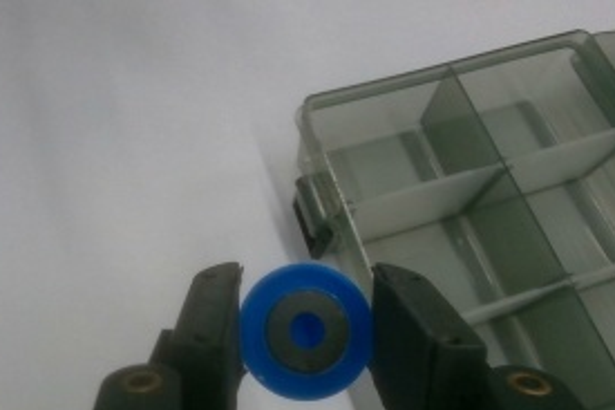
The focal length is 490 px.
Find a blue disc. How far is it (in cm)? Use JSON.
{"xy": [305, 283], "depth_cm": 8.7}
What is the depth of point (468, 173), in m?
0.177
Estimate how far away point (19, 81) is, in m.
0.234
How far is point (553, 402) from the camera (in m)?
0.063
